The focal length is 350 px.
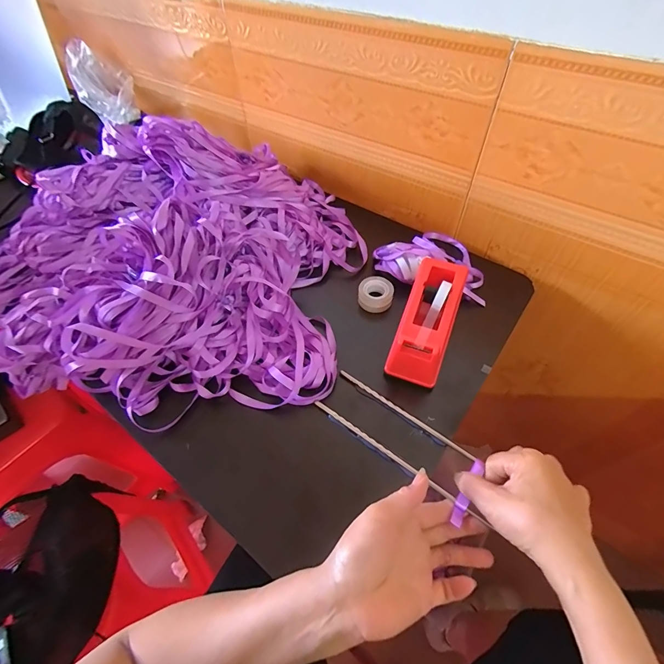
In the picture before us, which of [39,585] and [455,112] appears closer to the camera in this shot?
[455,112]

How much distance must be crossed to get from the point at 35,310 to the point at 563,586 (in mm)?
621

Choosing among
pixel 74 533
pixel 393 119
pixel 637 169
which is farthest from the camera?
pixel 74 533

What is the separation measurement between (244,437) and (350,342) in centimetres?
26.4

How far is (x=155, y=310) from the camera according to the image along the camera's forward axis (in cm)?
40.7

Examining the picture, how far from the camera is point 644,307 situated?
48.0 centimetres

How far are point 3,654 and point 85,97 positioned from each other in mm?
1072

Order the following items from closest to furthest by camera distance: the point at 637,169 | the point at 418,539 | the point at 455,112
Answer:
the point at 418,539
the point at 637,169
the point at 455,112

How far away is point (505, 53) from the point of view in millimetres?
391

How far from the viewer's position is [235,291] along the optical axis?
0.447 meters

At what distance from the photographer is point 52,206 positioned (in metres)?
0.502

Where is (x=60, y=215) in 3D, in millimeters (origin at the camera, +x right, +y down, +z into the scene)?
(-388, -166, 503)

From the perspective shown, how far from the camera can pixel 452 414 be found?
40.3 centimetres

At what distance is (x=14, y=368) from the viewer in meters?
0.437

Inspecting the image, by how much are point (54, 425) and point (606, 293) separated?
105.9 cm

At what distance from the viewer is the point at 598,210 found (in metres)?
0.437

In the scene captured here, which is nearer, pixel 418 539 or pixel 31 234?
pixel 418 539

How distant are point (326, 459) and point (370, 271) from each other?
0.293 metres

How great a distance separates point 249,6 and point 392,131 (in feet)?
0.943

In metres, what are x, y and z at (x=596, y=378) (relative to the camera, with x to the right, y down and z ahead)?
(0.457, 0.081, 0.607)

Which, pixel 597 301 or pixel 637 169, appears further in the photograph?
pixel 597 301

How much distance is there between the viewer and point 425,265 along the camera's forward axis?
446 mm

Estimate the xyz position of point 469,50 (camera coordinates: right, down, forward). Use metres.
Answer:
(0.159, -0.326, 0.407)
